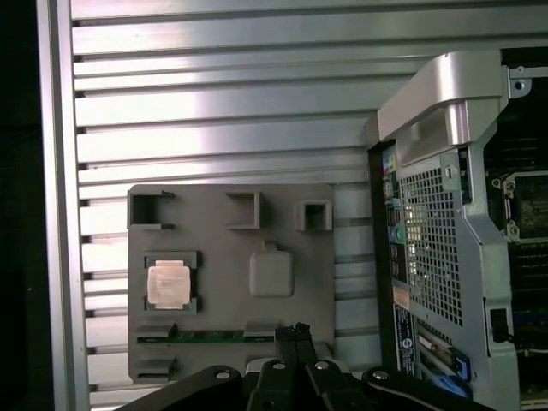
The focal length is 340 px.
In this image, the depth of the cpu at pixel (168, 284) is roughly 13.5 inches.
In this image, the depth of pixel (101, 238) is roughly 14.5 inches.
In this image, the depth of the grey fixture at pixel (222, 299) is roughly 14.2 inches.
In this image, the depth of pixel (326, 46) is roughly 14.8 inches.
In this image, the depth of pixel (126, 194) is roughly 14.5 inches.
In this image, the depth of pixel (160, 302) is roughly 13.5 inches.
